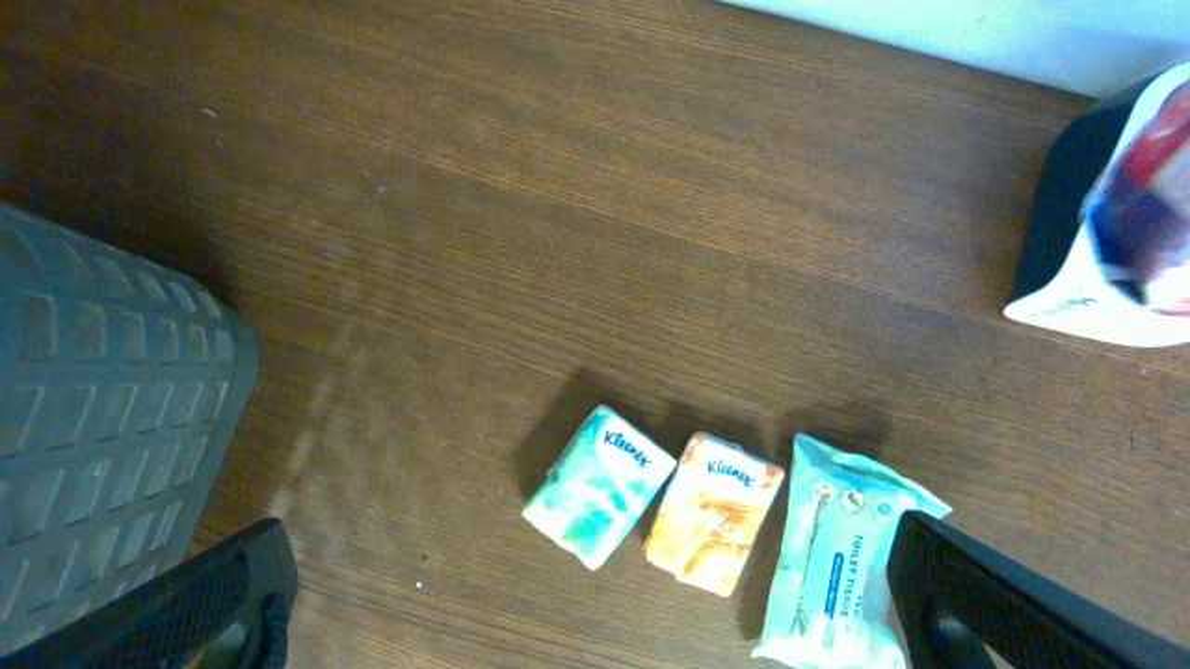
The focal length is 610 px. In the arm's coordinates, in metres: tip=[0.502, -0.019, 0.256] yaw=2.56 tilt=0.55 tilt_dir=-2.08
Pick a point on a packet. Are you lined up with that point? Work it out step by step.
Packet: at (608, 472)
Where the gripper would land: (614, 439)
Offset right in the picture ≈ -0.004 m
Offset up in the picture ≈ -0.018 m
Picture right, in the arm's axes = (cos(yaw), sin(yaw)) = (cos(2.56), sin(2.56)) = (-0.836, 0.549)
Picture up, in the arm's axes = (-sin(yaw), cos(yaw)) = (-0.549, -0.836)
Move = offset right * picture right + offset up * picture up = -0.004 * (-0.836, 0.549) + (-0.018) * (-0.549, -0.836) = (0.013, 0.013) m
Target = tip + move = (0.502, -0.019) + (0.013, 0.013) = (0.515, -0.006) m
Distance to move = sqrt(0.013^2 + 0.013^2) = 0.018 m
Lined up (within 0.02 m)? 0.018 < 0.02, so yes
